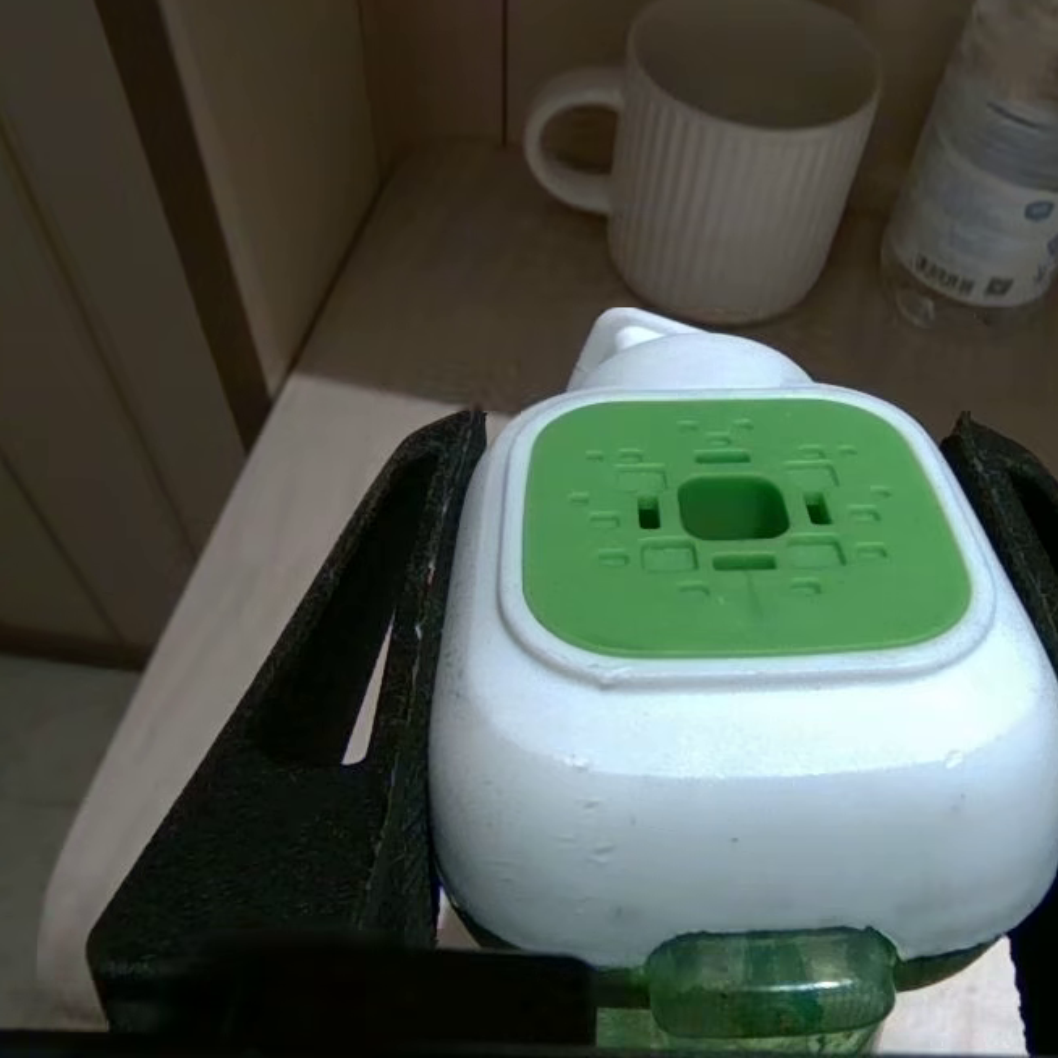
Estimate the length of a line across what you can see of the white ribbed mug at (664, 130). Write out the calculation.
Real size ≈ 11.4 cm
Edges: (539, 89), (847, 192)
Size in pixels = √((847 - 539)² + (192 - 89)²) = 325 px
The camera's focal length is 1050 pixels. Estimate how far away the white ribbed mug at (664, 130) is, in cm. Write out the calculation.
Distance = focal length × real size / size in pixels = 1050 × 11.4 / 325 = 36.8 cm
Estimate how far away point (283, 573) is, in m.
0.33
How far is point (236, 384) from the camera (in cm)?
36.4
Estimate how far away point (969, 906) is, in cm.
8.0
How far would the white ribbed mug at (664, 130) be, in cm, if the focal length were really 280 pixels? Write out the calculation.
Distance = focal length × real size / size in pixels = 280 × 11.4 / 325 = 9.8 cm
